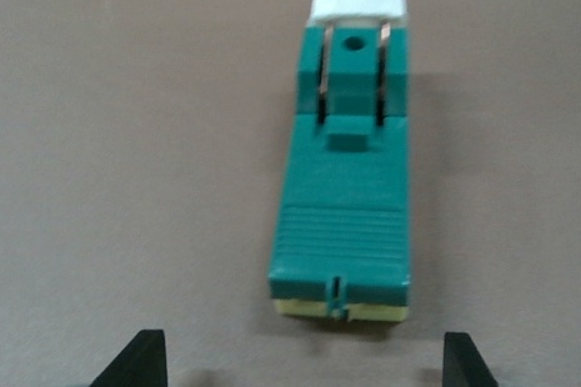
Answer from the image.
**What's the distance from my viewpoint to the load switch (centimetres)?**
16.4 centimeters.

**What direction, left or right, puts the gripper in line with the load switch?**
Right.

